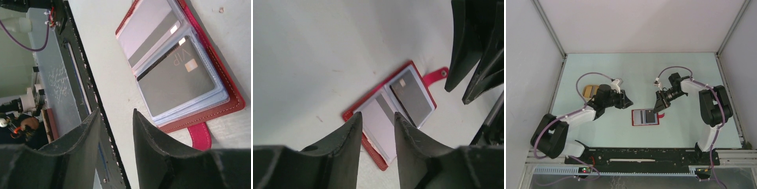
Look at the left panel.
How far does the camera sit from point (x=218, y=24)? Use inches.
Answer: About 6 inches
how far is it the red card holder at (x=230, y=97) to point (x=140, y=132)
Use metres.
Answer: About 0.09 metres
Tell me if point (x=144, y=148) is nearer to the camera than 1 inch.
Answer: Nope
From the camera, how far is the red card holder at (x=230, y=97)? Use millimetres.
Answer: About 139 millimetres
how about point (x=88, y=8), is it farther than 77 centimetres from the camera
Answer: Nope
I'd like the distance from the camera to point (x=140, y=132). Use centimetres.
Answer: About 10 centimetres
